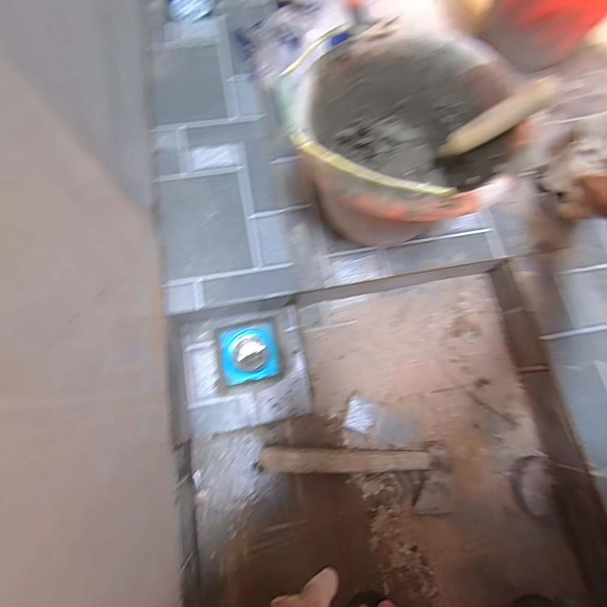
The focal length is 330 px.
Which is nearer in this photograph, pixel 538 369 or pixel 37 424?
pixel 37 424

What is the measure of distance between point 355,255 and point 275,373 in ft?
0.83

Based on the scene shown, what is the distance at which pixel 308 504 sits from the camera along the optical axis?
54.6cm

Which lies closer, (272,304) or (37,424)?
(37,424)

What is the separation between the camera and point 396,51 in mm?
477

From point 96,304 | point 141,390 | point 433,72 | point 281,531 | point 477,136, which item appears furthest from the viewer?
point 281,531

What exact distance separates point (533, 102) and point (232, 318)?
52.8cm

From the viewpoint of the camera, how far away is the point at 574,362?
21.27 inches

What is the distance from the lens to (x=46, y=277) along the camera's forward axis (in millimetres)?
280

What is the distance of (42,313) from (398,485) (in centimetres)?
54.7

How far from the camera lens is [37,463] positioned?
22.7cm

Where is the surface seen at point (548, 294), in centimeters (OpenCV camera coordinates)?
(42.1, -1.6, 57.0)

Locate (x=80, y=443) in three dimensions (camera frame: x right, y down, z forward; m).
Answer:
(-0.182, 0.114, 0.271)

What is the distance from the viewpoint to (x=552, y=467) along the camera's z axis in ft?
1.79

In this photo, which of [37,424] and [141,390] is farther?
[141,390]

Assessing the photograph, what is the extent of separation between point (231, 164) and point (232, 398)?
0.42 m

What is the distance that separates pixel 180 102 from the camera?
0.65 metres

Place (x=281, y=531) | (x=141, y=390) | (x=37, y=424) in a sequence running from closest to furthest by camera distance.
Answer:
(x=37, y=424)
(x=141, y=390)
(x=281, y=531)

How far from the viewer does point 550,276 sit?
1.888 feet

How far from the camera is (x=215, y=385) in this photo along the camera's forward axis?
59.0cm

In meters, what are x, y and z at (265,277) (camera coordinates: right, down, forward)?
(-0.064, -0.043, 0.557)

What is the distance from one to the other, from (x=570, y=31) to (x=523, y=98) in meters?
0.45

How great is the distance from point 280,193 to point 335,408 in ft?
1.30
